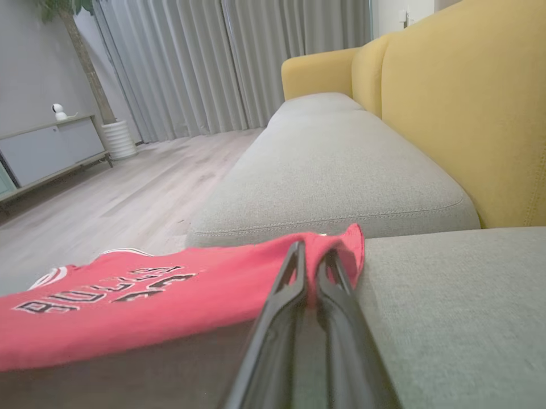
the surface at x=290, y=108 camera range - 5.9 feet
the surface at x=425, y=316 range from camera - 0.7 feet
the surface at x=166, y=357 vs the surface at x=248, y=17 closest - the surface at x=166, y=357
